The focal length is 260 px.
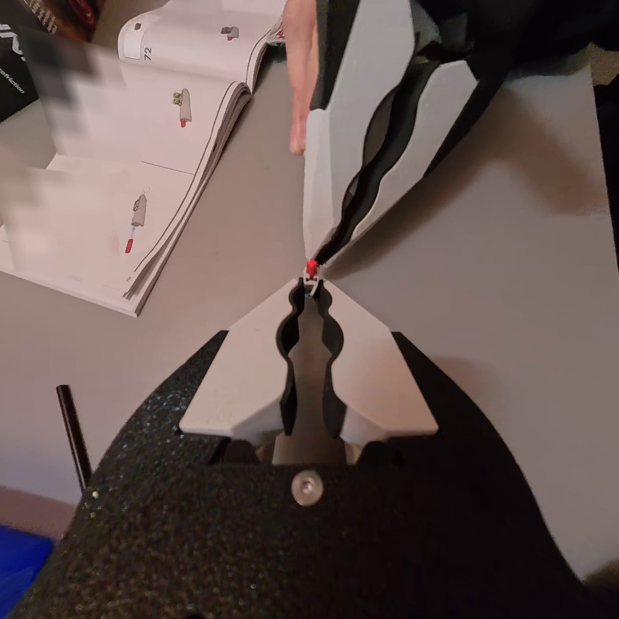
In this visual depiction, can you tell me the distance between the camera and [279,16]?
0.232 meters

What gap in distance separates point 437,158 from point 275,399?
132 mm

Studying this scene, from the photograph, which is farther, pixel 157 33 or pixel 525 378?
pixel 157 33

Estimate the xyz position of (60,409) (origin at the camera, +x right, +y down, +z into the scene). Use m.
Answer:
(-0.145, 0.058, 0.150)

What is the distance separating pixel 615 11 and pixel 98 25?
428 millimetres

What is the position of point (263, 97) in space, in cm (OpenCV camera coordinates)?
(-3.7, -17.2, 21.1)

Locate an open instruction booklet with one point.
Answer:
(134, 167)

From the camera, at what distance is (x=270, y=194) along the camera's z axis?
184mm

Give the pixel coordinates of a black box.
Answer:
(13,67)

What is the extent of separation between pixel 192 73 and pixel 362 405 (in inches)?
10.76

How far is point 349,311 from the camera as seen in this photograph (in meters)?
0.106

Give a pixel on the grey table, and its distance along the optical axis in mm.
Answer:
(469, 301), 152 mm

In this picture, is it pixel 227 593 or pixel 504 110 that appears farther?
pixel 504 110

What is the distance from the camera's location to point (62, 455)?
0.470ft

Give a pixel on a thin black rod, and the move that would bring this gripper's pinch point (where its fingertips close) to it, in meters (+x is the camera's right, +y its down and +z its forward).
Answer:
(72, 432), offset (-0.131, 0.082, -0.009)

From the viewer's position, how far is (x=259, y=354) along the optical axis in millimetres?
86

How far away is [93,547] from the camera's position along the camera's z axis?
4.5cm

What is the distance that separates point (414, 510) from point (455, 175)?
19.9 cm

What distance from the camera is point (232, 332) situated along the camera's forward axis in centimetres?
9.6

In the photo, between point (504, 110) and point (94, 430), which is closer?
point (94, 430)

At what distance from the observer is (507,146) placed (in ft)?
0.593
